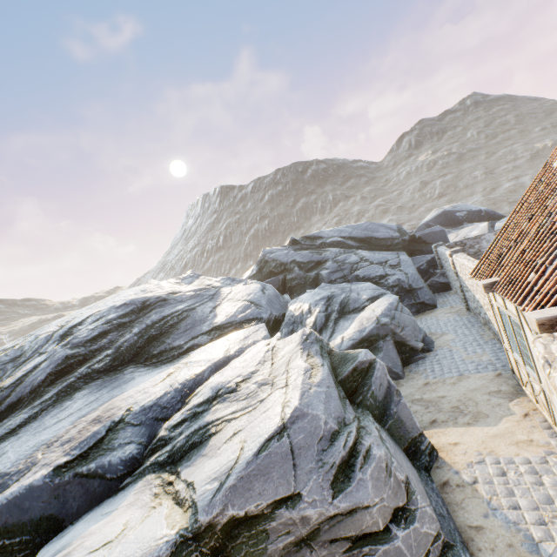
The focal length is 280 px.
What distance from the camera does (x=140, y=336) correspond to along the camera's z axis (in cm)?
1235

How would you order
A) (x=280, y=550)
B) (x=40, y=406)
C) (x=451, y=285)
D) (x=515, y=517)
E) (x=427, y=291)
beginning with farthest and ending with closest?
(x=451, y=285), (x=427, y=291), (x=40, y=406), (x=515, y=517), (x=280, y=550)

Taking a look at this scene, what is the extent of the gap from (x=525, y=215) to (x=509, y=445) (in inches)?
221

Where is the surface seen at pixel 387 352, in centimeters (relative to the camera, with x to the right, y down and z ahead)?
(403, 271, 1028)

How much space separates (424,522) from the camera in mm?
3982

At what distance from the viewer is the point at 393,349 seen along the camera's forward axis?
10.5 meters

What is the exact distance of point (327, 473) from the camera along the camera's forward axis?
3873mm

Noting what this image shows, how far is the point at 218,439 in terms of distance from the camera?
5195mm

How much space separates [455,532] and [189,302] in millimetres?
13265

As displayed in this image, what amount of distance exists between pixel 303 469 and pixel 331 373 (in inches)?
79.3

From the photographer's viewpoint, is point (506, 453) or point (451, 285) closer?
point (506, 453)

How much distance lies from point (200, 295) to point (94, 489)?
34.1ft

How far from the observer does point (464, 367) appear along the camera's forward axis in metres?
9.37

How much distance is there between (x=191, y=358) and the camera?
10.2m

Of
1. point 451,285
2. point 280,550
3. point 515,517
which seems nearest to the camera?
point 280,550

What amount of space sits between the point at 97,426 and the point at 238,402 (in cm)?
398

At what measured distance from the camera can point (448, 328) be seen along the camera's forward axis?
1293 centimetres

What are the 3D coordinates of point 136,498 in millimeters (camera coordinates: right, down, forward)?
(-2635, 4069, 5156)

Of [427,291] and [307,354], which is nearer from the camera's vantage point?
[307,354]

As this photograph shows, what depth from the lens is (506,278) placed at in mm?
6461

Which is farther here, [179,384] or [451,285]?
[451,285]

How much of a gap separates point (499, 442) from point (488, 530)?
84.3 inches

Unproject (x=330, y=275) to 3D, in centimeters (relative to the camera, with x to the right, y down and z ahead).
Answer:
(345, -20, 1858)
